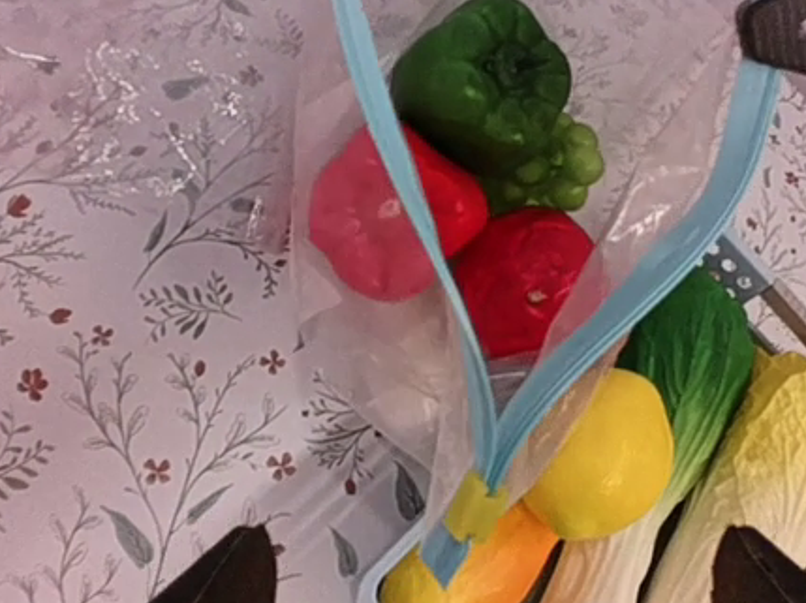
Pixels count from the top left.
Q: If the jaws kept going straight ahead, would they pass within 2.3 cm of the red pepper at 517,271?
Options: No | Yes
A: No
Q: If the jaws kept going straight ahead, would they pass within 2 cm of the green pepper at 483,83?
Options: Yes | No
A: No
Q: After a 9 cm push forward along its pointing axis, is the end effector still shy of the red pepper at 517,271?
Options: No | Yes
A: Yes
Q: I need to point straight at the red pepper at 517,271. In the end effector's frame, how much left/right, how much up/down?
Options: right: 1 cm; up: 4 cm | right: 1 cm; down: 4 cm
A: right: 1 cm; down: 4 cm
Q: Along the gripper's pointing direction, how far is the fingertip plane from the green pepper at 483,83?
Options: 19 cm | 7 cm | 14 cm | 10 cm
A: 19 cm
